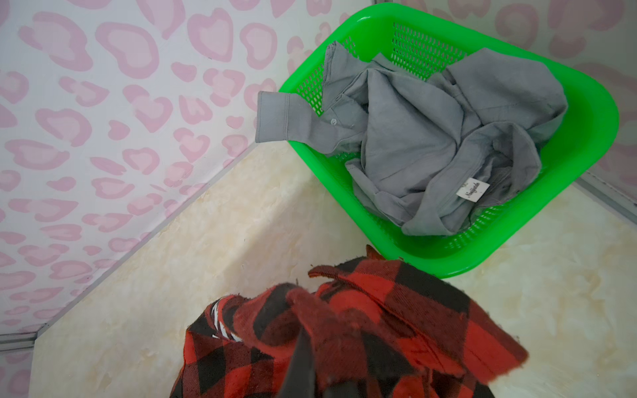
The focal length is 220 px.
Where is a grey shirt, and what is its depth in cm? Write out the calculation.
Position in the image: (448, 129)
Endpoints: (256, 133), (542, 145)
Span in the image = √((542 - 256)² + (145 - 133)²) = 286 px
Actual span ≈ 36.9 cm
Distance = focal length · actual span / span in the image = 220 · 36.9 / 286 = 28.4 cm
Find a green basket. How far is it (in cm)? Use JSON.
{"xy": [423, 42], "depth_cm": 33.6}
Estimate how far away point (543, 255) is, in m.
0.266
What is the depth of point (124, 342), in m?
0.470
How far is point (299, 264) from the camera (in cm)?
37.9
